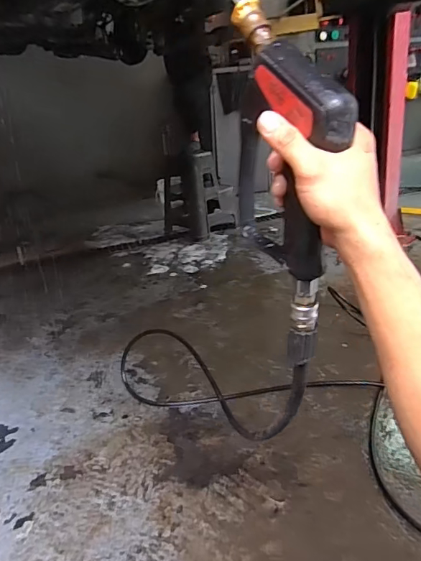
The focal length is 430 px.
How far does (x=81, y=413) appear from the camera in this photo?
1.488 meters

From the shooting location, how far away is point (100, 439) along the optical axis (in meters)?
1.370

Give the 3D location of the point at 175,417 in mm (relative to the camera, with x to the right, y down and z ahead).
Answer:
(-116, 453, 1423)

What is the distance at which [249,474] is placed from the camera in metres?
1.205

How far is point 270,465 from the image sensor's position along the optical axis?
4.002 ft

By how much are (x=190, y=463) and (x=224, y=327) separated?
2.467ft

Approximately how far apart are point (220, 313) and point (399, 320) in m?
1.694

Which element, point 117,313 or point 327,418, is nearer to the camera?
point 327,418

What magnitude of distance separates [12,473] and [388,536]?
3.383 ft

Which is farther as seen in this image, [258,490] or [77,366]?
[77,366]

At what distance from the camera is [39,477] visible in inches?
49.33

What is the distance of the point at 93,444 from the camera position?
1.359m

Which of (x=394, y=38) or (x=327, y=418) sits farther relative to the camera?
(x=394, y=38)

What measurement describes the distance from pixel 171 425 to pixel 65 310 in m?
1.057

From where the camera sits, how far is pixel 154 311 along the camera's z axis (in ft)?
6.677

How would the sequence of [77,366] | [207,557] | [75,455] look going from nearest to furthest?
[207,557] → [75,455] → [77,366]

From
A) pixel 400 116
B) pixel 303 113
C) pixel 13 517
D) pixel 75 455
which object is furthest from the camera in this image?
pixel 400 116

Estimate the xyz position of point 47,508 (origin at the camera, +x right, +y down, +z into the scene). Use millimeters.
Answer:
(-435, 610, 1152)

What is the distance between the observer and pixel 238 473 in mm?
1214

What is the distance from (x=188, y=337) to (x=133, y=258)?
110.6cm

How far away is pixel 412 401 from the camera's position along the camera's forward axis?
332 mm

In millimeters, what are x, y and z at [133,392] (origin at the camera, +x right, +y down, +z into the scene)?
(-281, 406, 1556)

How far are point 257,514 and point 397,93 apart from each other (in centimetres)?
211.2
